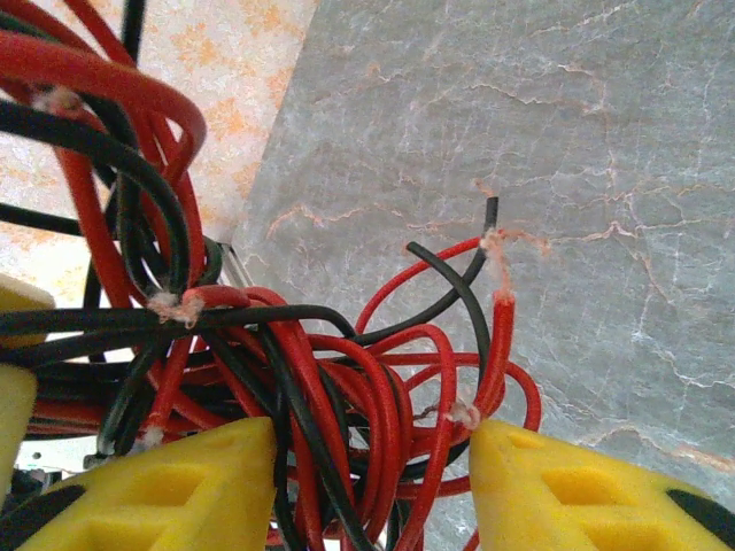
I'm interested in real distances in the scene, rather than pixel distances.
As the crow flies, the spot at pixel x=592, y=69 to the spot at pixel x=234, y=519 is 27 cm.
The z-distance from the camera to the spot at pixel x=485, y=163 is 29 cm.
As for the spot at pixel x=549, y=472 and the spot at pixel x=462, y=501, the farther away is the spot at pixel x=462, y=501.
In the real scene, the spot at pixel x=549, y=472 and the spot at pixel x=256, y=114 are separated by 63 cm, point to point.
The spot at pixel x=485, y=163 lies at a distance from the spot at pixel x=593, y=349 of about 13 cm.
Measured from the camera, the spot at pixel x=593, y=349 is 22 cm away.
Of the spot at pixel x=234, y=519 and the spot at pixel x=256, y=114, the lower depth value goes to the spot at pixel x=234, y=519.
